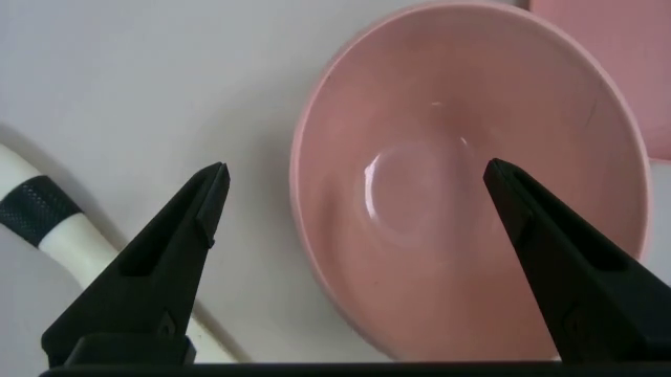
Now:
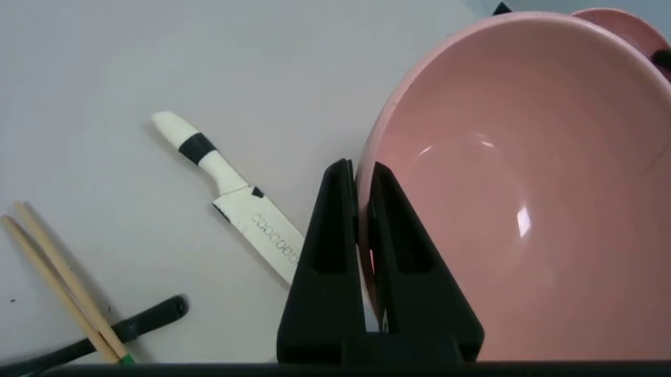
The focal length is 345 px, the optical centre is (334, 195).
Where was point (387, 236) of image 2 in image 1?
on the gripper
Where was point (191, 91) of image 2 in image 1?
[34, 56]
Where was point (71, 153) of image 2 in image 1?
out of view
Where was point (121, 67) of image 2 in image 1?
out of view
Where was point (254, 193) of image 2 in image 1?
hidden
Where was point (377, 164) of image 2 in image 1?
on the gripper
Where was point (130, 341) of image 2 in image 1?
out of view
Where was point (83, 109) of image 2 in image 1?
out of view
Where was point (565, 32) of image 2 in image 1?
moved
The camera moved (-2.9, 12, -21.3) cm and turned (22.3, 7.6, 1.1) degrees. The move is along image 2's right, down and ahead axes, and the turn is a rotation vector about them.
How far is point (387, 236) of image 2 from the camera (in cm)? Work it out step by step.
In image 1: it moves with the camera, so can't triangulate
Depth ~ 8.8 cm
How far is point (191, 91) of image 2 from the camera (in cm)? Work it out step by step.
In image 1: (34, 56)
Lens distortion: small
Corrected for the turn = (34, 56) rotated by (-22.3, -7.6, -1.1) degrees = (-30, 195)
Disparity in x = -30 - 191 = -221 px
Pixels from centre = -30 - 334 = -364 px
Depth = (focal length * move right - pixels from centre * move ahead) / disparity = (345 * (-2.9) - (-364) * (-21.3)) / (-221) = (-1000.5 - 7753.2) / (-221) = -8753.7 / (-221) = 39.6 cm
